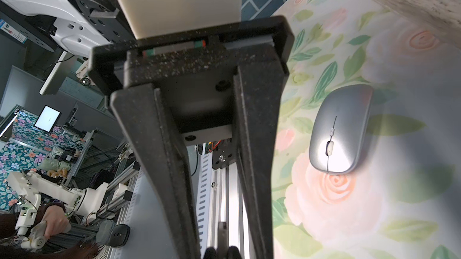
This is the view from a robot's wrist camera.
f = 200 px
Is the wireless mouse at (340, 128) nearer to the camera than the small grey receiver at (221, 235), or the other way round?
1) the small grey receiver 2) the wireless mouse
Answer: 1)
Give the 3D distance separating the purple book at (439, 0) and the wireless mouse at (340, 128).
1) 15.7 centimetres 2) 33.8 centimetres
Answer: 1)
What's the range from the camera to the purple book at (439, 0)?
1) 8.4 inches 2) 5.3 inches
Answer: 1)
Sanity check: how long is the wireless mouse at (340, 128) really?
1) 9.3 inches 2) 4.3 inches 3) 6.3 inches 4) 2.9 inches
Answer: 2)
